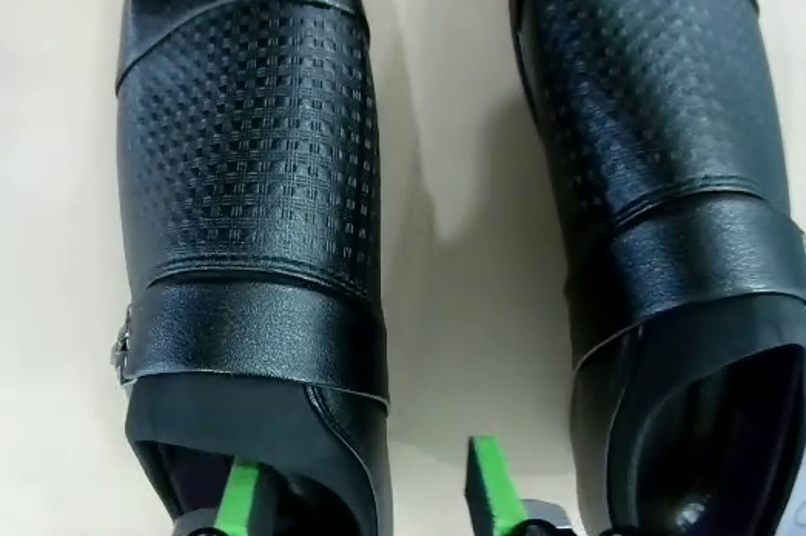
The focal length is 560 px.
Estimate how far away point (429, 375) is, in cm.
22.0
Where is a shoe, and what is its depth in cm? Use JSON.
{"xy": [250, 351], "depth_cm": 12.5}
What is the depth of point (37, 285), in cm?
22.4
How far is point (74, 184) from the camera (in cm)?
20.2
